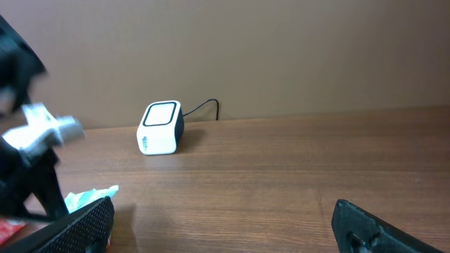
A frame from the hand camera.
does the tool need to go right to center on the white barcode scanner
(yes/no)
No

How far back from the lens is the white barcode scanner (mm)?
505mm

